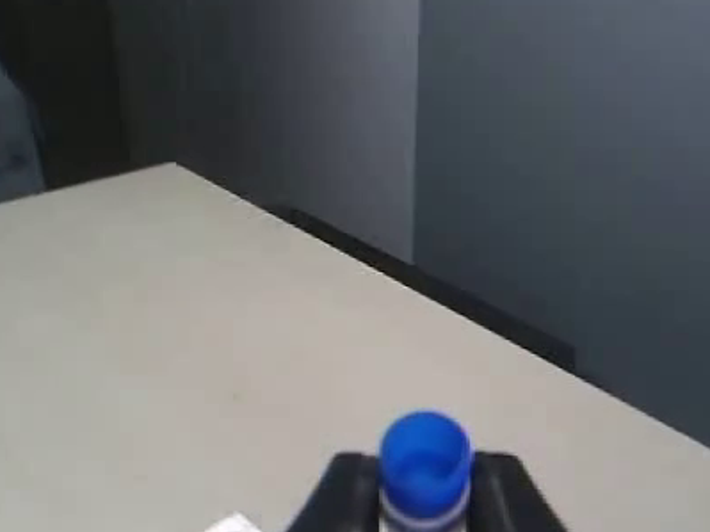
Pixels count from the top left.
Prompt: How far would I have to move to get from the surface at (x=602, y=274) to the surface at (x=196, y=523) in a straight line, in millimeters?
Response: The actual distance between the surface at (x=602, y=274) and the surface at (x=196, y=523) is close to 599 millimetres.

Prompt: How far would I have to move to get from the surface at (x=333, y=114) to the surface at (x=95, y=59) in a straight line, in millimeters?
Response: The actual distance between the surface at (x=333, y=114) and the surface at (x=95, y=59) is close to 763 millimetres.

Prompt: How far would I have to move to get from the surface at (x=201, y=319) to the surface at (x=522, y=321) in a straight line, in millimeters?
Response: The actual distance between the surface at (x=201, y=319) and the surface at (x=522, y=321) is close to 511 millimetres.

